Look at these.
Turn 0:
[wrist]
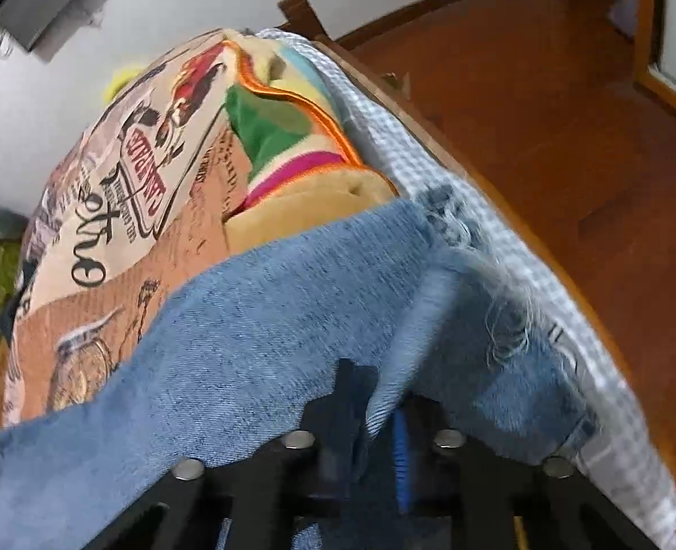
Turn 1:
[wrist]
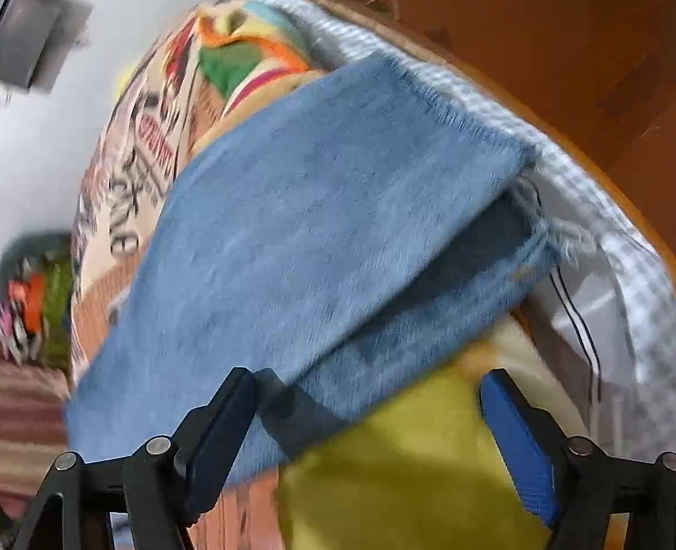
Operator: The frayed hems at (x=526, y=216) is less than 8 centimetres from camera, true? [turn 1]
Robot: no
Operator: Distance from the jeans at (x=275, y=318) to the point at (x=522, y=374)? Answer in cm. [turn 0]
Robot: Approximately 9.9 centimetres.
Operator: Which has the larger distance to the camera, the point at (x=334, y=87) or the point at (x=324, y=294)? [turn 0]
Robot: The point at (x=334, y=87) is deeper.
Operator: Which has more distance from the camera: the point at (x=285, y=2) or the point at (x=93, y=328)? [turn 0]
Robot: The point at (x=285, y=2) is further away.
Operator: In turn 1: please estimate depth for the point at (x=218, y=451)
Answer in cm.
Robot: Close to 7.9 centimetres.
